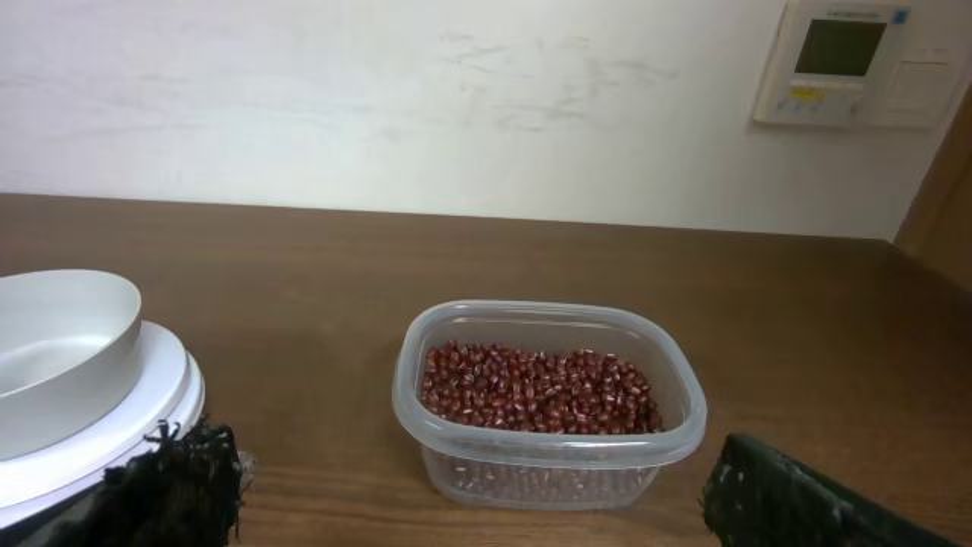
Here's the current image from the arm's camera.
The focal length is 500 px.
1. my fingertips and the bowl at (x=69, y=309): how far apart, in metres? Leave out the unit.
0.328
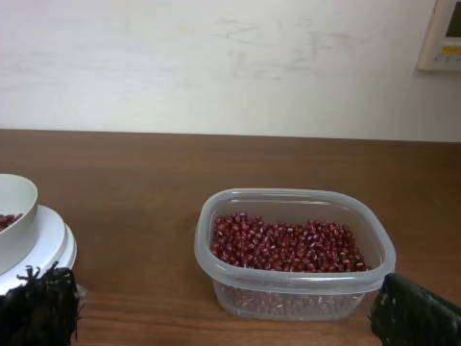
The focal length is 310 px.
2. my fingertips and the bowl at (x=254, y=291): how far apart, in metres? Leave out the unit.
0.157
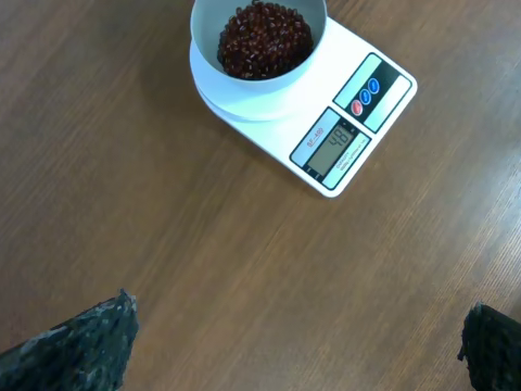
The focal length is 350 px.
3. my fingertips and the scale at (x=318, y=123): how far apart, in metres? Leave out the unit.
0.281
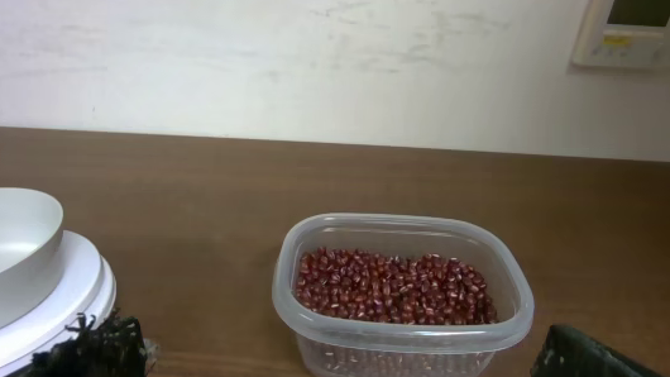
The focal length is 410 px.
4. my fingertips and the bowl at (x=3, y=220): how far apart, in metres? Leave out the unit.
0.328
